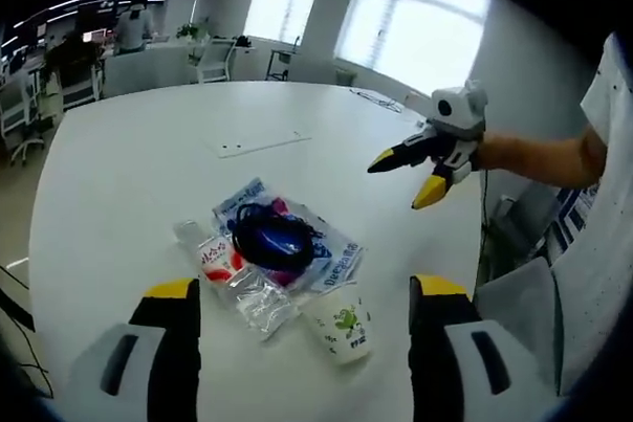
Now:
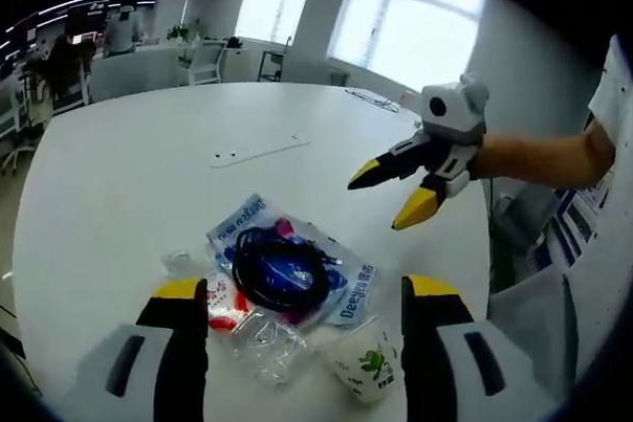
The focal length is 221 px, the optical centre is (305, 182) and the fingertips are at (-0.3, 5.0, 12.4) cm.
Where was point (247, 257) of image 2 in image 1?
[246, 228]
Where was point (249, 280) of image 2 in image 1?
[246, 246]
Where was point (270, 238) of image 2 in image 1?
[267, 214]
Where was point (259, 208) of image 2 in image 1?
[259, 190]
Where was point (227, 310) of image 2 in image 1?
[225, 264]
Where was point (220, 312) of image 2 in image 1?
[218, 266]
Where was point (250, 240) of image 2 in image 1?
[250, 214]
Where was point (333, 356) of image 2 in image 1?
[313, 313]
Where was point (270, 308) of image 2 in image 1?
[262, 268]
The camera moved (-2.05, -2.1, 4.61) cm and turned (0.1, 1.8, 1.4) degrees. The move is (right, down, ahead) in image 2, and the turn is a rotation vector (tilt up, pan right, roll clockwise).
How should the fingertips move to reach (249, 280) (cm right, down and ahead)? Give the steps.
Same point in image 1: (246, 246)
Lens distortion: too large to triangulate
Depth by eye ≈ 18.6 cm
Right of the camera ≈ -5.1 cm
Down from the camera ≈ 9.0 cm
Offset = (right, down, depth) - fingertips = (-5.1, 9.0, 18.6) - (-0.3, 5.0, 12.4) = (-4.8, 4.0, 6.2) cm
Between the fingers? no
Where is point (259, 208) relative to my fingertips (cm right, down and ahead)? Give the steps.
Same point in image 1: (259, 190)
Lens distortion: too large to triangulate
Depth by eye ≈ 31.2 cm
Right of the camera = (x - centre x) × depth / focal length = (259 - 305) × 31.2 / 221 = -6.5 cm
Down from the camera = (y - centre y) × depth / focal length = (208 - 182) × 31.2 / 221 = 3.7 cm
Offset = (right, down, depth) - fingertips = (-6.5, 3.7, 31.2) - (-0.3, 5.0, 12.4) = (-6.2, -1.3, 18.8) cm
Between the fingers? no
